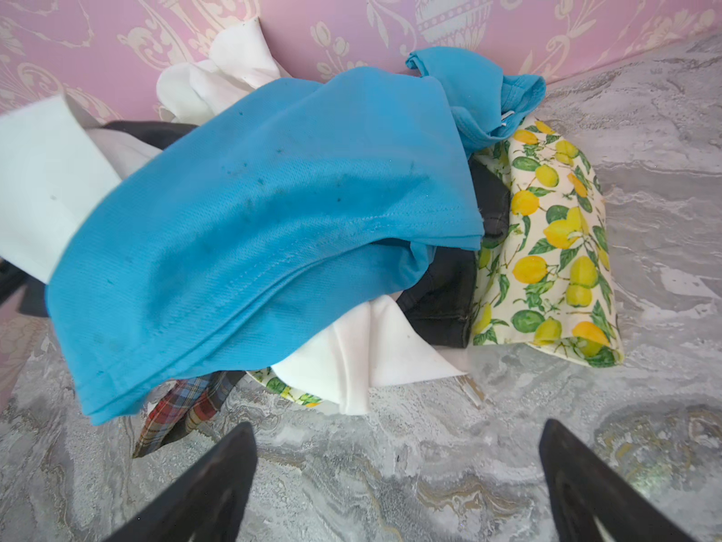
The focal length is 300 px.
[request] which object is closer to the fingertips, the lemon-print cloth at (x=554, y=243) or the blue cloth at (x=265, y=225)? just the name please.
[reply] The blue cloth.
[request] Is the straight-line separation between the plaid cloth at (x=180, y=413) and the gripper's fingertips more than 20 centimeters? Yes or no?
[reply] Yes.
